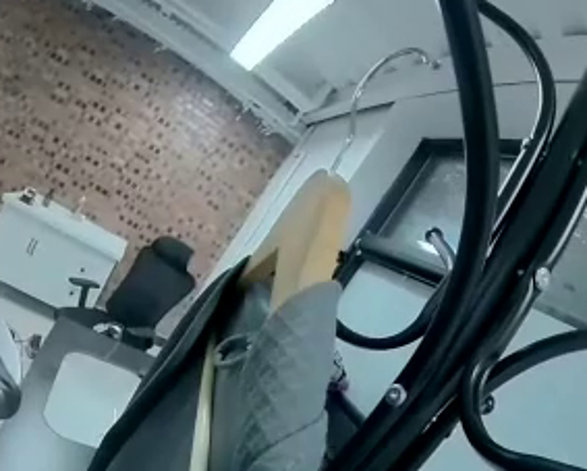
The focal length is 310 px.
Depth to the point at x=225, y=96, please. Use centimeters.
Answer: 289 cm
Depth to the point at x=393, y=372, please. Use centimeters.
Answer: 132 cm
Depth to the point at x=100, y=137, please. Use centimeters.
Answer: 251 cm
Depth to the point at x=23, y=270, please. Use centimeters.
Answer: 199 cm
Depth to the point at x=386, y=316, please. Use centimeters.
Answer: 156 cm
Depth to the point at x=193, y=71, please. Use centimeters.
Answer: 276 cm
